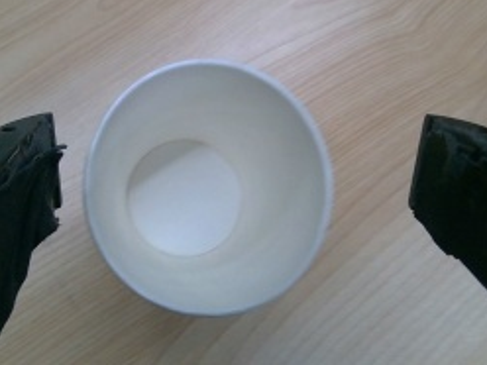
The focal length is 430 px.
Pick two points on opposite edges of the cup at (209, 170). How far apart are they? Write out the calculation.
Real size ~ 7.4 cm
Edge pixels: (209, 61), (209, 314)
Size in pixels = 314 - 61 = 253 px
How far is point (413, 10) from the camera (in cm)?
23.6
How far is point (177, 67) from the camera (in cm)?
13.2
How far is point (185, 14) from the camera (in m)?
0.221
